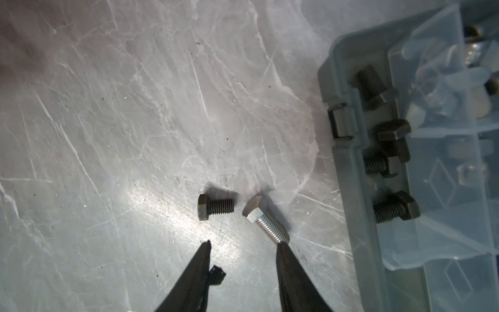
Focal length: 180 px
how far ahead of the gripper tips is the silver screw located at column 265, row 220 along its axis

about 5.6 centimeters

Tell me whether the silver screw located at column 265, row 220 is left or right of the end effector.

right

